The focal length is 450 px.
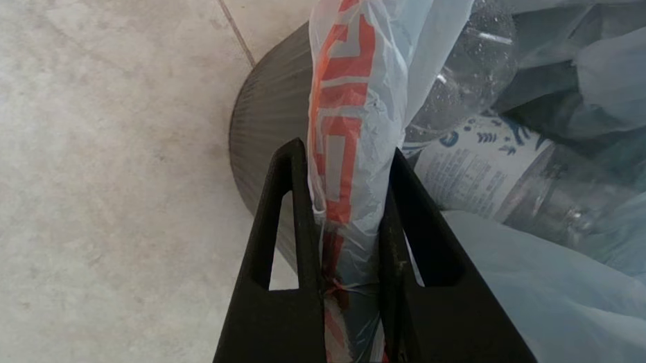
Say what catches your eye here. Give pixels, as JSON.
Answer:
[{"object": "clear bottle", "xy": [506, 174]}]

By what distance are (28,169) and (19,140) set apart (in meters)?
0.02

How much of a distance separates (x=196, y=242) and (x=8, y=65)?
0.637 feet

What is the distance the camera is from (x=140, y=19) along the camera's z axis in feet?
1.16

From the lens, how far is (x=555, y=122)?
0.29m

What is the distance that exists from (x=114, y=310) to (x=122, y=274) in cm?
2.9

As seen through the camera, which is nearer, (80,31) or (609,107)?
(609,107)

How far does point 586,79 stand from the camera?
263mm

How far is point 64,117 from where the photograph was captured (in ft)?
1.09

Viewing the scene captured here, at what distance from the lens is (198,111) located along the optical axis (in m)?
0.38

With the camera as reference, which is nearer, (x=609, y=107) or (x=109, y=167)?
(x=609, y=107)

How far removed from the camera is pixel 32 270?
32.7 cm

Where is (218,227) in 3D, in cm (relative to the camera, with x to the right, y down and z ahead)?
(-9.0, 4.0, 38.5)

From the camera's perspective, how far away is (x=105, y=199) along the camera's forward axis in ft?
1.14

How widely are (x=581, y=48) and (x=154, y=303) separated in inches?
13.76

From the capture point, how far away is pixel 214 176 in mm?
383

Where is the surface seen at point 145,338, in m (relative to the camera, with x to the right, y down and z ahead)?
(-0.146, 0.130, 0.366)
